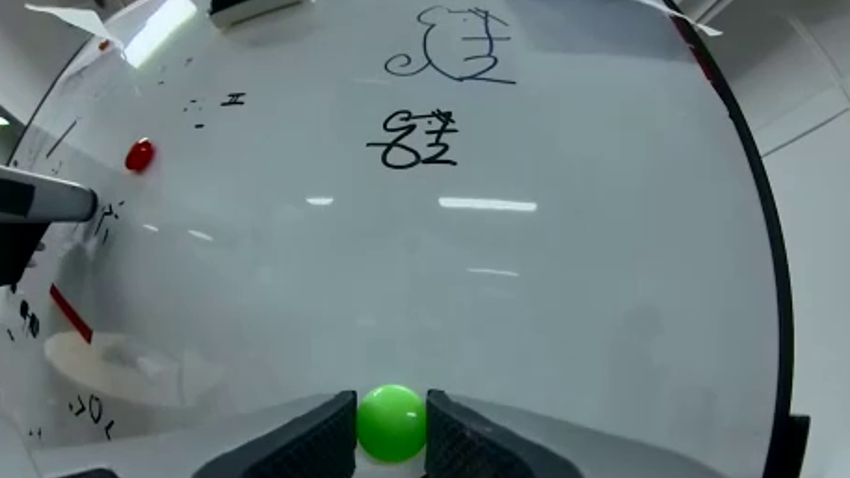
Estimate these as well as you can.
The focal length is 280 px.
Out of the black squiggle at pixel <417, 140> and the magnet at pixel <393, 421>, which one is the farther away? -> The black squiggle.
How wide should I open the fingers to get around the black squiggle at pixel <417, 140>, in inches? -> ~1.7 in.
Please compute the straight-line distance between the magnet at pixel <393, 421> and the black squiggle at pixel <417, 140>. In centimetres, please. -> ~14.0 cm.
